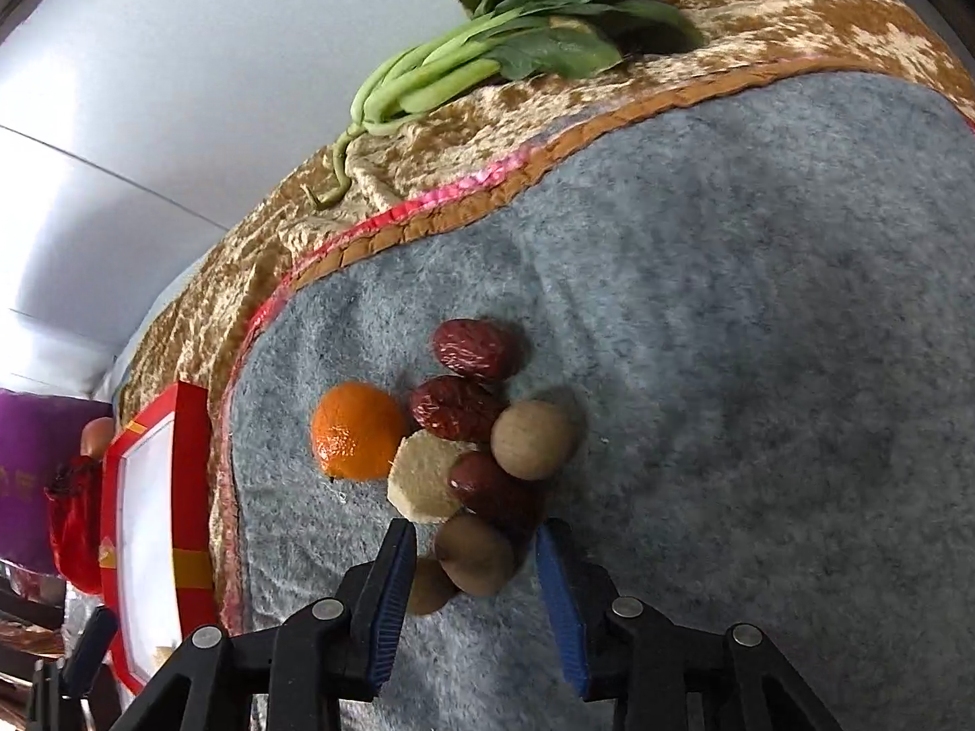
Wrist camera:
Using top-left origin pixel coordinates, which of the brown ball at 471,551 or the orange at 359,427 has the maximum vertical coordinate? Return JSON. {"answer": "the brown ball"}
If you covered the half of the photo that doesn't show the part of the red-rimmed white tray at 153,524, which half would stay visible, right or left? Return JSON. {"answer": "left"}
